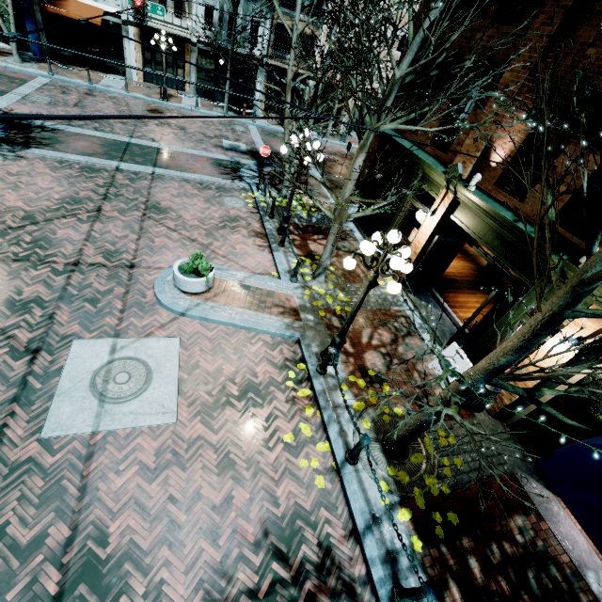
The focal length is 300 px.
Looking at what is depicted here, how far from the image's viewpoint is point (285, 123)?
38.5ft

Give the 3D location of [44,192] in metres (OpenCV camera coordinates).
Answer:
(-8.30, -3.52, 9.75)

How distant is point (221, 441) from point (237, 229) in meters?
7.76

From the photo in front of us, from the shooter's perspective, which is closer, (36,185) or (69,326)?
(69,326)

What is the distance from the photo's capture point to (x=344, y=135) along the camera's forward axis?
25.1 m

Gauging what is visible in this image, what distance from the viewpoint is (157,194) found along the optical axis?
11523 mm

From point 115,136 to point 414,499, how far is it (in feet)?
59.6

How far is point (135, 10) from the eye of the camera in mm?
13711

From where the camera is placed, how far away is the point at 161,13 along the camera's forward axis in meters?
16.0

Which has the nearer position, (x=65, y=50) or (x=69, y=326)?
(x=65, y=50)

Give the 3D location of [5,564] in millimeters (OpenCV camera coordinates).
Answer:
(-3776, 3368, 3842)

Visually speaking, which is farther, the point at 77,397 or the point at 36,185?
the point at 36,185

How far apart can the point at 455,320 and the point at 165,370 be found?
29.3 ft

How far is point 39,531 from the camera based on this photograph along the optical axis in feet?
13.6

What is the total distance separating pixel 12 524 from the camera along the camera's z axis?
4117 mm

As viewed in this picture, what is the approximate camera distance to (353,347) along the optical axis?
26.6 feet

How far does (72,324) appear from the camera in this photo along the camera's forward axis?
657cm

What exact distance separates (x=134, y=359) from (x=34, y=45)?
26656 millimetres

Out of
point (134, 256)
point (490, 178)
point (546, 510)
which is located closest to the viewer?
point (546, 510)

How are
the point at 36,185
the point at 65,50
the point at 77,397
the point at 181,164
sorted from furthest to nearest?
the point at 181,164, the point at 36,185, the point at 77,397, the point at 65,50

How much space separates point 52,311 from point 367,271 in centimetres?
927

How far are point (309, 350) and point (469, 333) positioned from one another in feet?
17.5

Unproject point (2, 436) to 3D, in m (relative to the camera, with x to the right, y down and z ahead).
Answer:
(-4.76, 2.16, 4.79)
